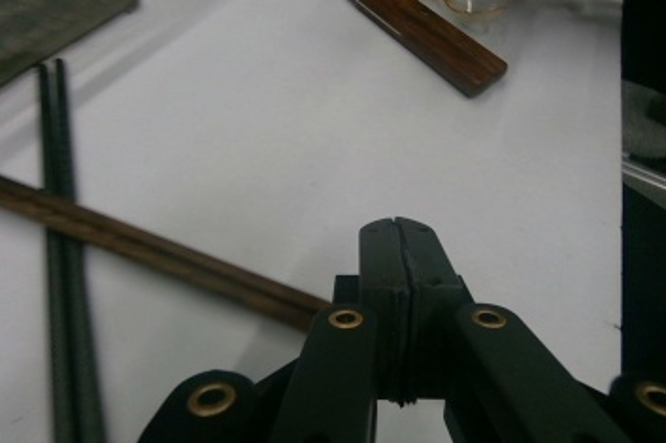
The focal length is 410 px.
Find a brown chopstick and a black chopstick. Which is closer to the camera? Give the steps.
Brown chopstick: pixel (278, 300), depth: about 14.0 cm
Black chopstick: pixel (68, 413), depth: about 11.0 cm
Comparison: 11.0 < 14.0
Answer: black chopstick
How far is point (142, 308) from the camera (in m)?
0.133
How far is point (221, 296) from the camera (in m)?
0.139
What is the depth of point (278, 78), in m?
0.205
